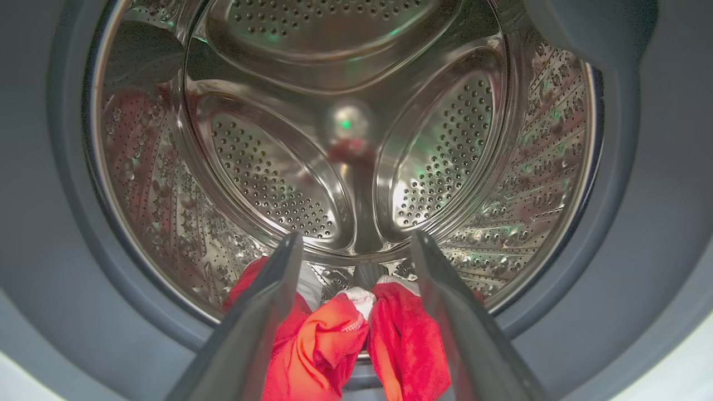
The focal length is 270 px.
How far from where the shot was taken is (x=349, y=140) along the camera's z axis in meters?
0.383

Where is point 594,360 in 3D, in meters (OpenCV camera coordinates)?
(0.112, 0.079, 0.122)

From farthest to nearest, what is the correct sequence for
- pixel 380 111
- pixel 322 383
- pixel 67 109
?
pixel 380 111 > pixel 322 383 > pixel 67 109

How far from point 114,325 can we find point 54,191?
3.46 inches

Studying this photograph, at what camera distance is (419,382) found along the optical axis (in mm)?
184

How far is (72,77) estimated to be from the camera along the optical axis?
0.415ft

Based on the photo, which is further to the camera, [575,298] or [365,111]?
[365,111]

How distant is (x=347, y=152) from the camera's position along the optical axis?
0.383m

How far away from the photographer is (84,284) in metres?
0.149

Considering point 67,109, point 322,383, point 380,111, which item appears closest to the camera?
point 67,109

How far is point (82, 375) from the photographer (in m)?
0.131

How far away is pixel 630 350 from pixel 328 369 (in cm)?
16.7

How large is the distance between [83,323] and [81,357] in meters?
0.018

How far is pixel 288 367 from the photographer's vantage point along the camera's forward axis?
17.3 centimetres

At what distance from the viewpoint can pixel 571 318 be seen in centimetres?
14.0

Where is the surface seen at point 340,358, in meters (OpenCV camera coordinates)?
(-0.012, 0.117, 0.192)

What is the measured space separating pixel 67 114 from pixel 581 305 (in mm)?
283

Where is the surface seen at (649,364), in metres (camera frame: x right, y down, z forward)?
(0.122, 0.071, 0.104)

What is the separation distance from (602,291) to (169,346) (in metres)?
0.265

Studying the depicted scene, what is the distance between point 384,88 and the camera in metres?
0.353

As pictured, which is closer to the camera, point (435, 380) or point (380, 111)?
point (435, 380)

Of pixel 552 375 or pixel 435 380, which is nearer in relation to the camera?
pixel 552 375
